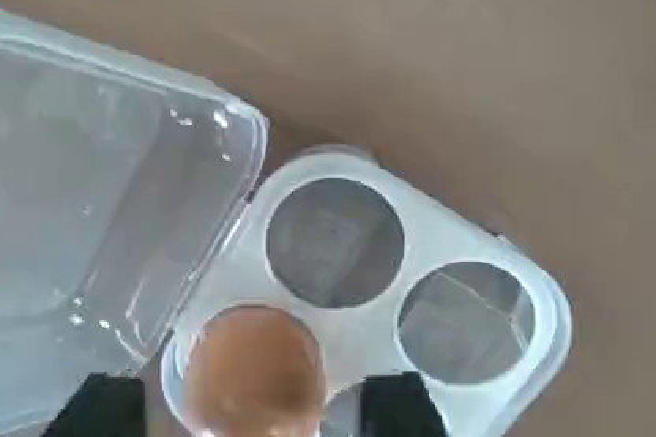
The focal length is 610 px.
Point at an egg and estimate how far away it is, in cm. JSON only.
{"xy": [253, 376], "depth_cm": 16.9}
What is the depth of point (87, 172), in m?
0.158
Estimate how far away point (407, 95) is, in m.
0.197
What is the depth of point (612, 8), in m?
0.186
